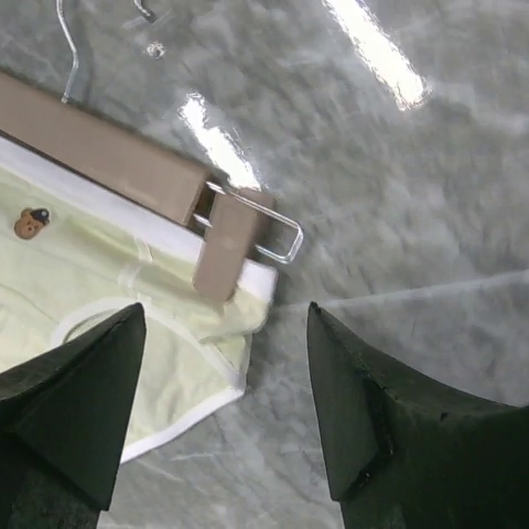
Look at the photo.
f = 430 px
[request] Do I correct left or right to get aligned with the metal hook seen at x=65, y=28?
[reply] left
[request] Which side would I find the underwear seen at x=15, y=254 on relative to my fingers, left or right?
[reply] left
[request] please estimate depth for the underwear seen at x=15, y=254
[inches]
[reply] 10.7
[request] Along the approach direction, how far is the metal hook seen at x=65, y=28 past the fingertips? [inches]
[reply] 6.5
